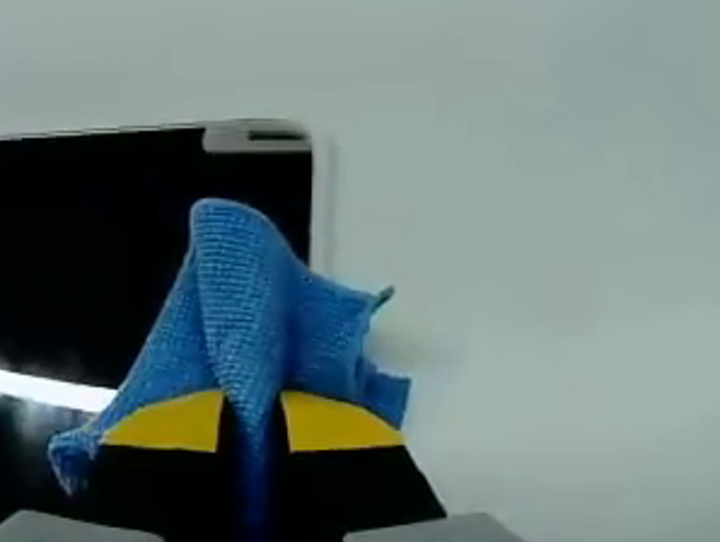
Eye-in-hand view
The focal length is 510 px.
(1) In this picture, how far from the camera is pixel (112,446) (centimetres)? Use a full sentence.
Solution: The camera sees pixel (112,446) at a depth of 8.0 cm.
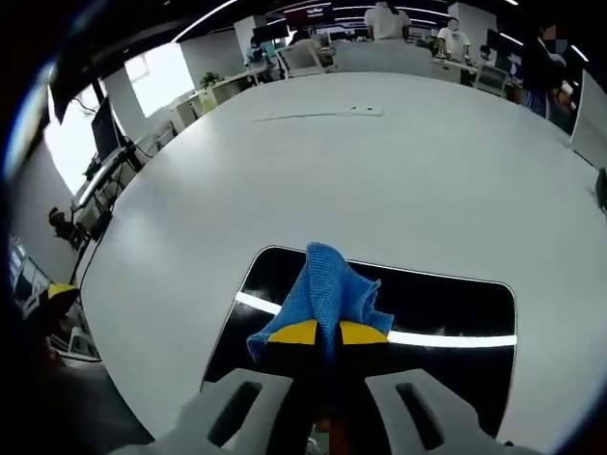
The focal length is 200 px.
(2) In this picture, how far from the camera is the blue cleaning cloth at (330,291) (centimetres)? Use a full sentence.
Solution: The camera sees the blue cleaning cloth at (330,291) at a depth of 11.1 cm.
